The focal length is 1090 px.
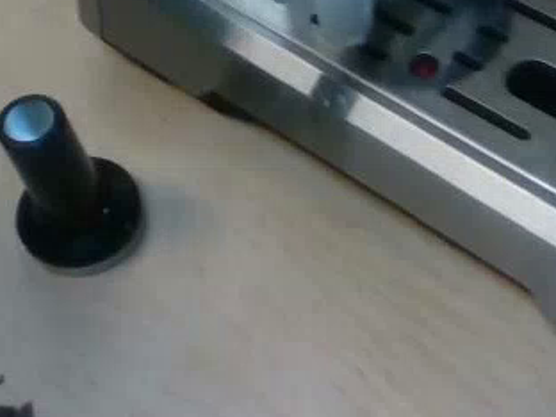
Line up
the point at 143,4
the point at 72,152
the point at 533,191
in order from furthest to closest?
the point at 143,4 → the point at 72,152 → the point at 533,191

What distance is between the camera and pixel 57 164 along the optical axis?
39.3 centimetres

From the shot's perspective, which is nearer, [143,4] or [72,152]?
[72,152]

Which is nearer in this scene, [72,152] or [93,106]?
[72,152]

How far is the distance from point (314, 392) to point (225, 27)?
0.468ft

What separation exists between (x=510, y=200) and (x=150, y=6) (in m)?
0.17

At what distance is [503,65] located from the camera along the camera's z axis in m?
0.39

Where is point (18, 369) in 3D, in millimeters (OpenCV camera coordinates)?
(-96, 60, 410)

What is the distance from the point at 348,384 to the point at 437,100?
10.6 cm

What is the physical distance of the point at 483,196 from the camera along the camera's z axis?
1.194 feet

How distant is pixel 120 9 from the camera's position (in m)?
0.45

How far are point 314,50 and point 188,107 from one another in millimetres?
83

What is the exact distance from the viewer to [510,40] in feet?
1.29

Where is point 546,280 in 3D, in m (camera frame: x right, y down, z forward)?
(0.091, 0.024, 0.365)

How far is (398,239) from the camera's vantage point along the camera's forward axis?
0.42m

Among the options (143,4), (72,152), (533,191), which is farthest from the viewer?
(143,4)

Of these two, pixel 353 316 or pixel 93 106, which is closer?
pixel 353 316

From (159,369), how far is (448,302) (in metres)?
0.11

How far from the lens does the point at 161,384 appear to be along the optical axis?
0.40 meters

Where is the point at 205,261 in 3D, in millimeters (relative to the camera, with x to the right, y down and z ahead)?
(-28, 21, 425)

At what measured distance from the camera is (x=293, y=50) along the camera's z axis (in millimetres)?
405

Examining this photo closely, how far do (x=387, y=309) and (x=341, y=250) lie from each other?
1.24 inches

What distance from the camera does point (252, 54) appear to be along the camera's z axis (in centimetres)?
41.3
